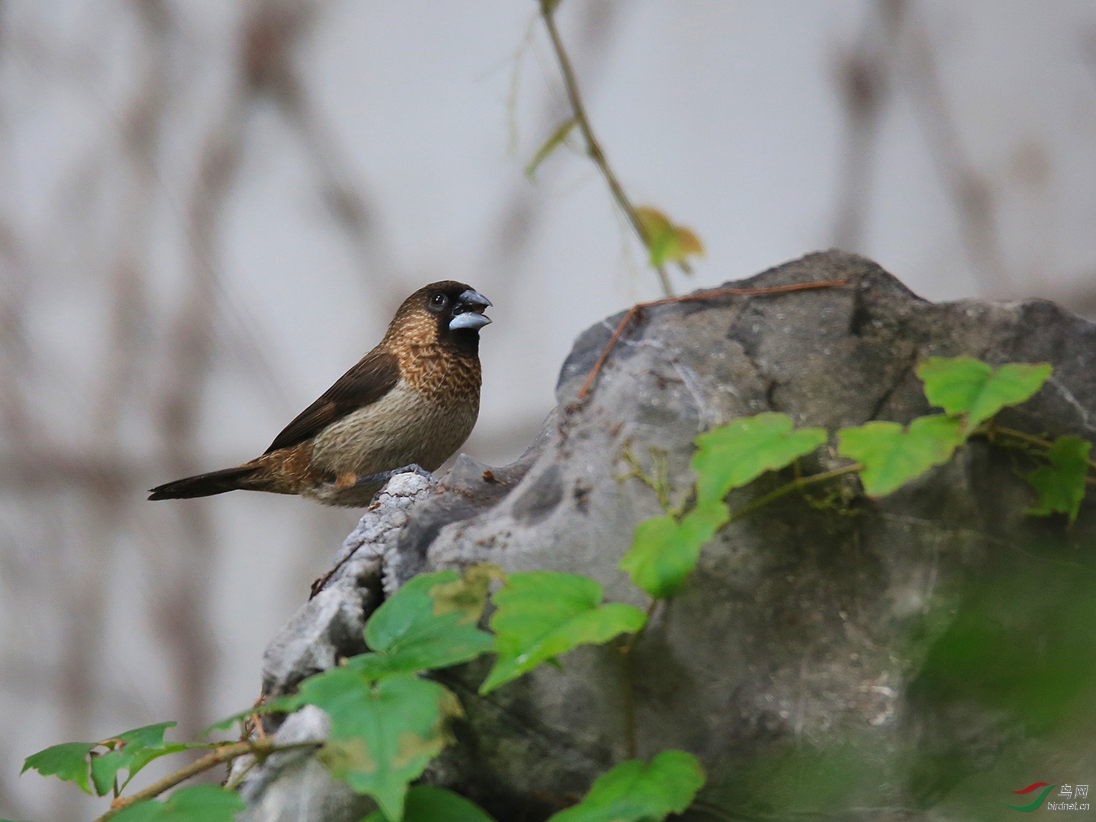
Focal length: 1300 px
Q1. Depth estimate for the green leaf @ x=550, y=621, please.
a: 13.0 in b: 19.7 in c: 30.1 in d: 45.8 in
A1. a: 13.0 in

Q2. Distance of the vine stem @ x=699, y=296 from the lens?
a: 15.2 in b: 9.0 in c: 5.4 in d: 25.6 in
A2. a: 15.2 in

